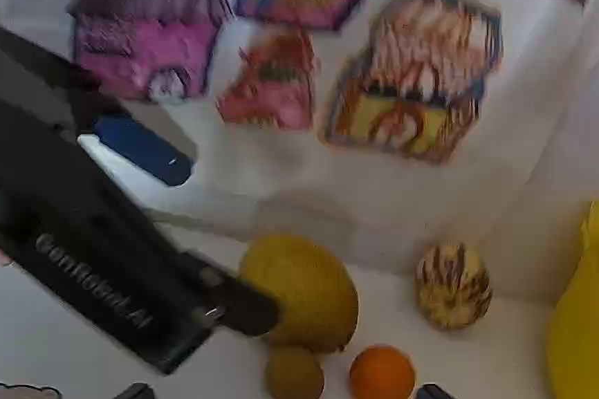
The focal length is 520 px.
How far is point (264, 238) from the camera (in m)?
0.263
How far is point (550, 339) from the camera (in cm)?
31.5
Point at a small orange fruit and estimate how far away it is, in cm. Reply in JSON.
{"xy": [382, 373], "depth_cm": 25.0}
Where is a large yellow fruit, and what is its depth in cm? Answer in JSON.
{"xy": [312, 289], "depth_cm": 24.5}
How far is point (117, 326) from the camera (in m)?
0.124
